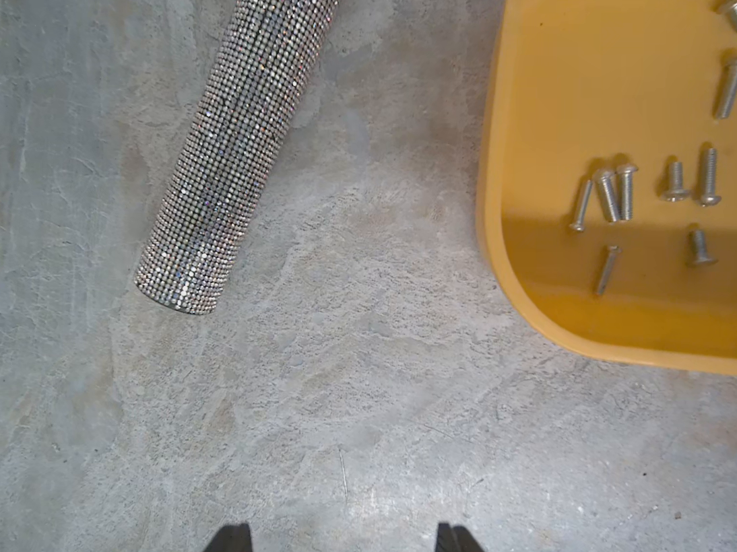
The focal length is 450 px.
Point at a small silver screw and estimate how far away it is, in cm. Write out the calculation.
Pixel: (711, 196)
Edges: (705, 148), (710, 206)
Apparent span = √((710 − 705)² + (206 − 148)²) = 58 px
Actual span ≈ 2.4 cm
Distance = focal length × actual span ÷ apparent span = 450 × 2.4 ÷ 58 = 18.6 cm
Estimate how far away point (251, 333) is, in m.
0.228
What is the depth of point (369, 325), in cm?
22.5
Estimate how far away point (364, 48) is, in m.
0.211
